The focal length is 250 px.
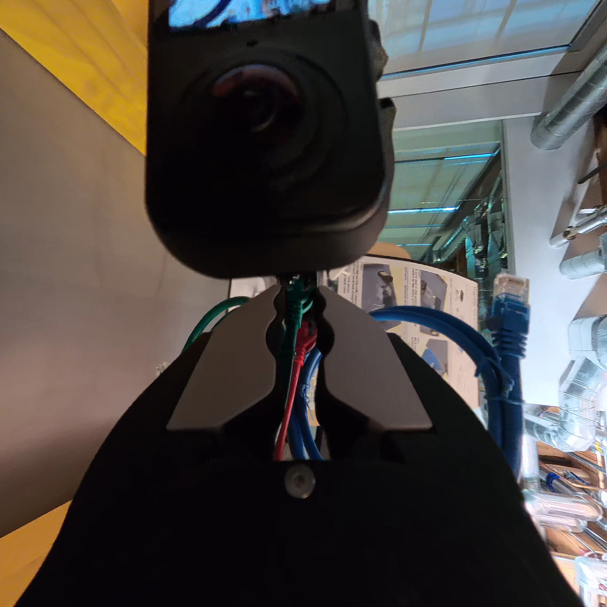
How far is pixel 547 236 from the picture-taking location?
8.109 ft

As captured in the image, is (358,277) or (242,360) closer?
(242,360)

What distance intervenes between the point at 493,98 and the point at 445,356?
355.0cm

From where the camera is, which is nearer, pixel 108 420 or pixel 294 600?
pixel 294 600

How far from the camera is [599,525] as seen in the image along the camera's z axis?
241.5 cm

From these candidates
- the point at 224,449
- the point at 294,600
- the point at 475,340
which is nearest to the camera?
the point at 294,600

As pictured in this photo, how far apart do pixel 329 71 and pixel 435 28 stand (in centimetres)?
359.5

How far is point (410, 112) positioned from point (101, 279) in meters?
3.625

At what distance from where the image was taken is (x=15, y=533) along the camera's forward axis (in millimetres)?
187

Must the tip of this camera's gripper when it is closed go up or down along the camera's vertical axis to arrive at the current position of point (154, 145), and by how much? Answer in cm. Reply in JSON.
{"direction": "up", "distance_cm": 2.0}

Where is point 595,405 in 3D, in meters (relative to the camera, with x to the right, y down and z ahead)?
(2.313, 0.805, 2.018)

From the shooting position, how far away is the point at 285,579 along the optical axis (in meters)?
0.039

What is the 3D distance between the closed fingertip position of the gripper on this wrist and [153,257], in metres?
0.248

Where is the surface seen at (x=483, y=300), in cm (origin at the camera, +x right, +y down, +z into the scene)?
(285.3, -5.3, 403.6)

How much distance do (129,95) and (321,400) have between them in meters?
0.284

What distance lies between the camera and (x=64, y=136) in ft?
0.703

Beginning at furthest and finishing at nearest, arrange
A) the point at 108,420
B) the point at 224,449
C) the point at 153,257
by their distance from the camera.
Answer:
1. the point at 153,257
2. the point at 108,420
3. the point at 224,449

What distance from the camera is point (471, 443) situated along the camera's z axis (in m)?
0.060

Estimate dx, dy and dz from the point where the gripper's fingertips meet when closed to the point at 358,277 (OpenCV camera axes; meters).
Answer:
(0.105, -0.041, 0.331)

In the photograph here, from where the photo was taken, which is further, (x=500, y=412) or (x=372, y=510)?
(x=500, y=412)

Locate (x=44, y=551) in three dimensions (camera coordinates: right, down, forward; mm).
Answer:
(-171, 164, 168)

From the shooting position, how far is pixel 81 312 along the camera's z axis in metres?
0.231

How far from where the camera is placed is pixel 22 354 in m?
0.193

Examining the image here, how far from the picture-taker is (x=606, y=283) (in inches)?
90.74

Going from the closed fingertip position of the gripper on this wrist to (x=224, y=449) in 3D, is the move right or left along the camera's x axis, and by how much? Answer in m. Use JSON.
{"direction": "left", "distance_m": 0.017}

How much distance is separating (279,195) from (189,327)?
37.9 centimetres

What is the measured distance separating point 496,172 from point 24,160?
4.980m
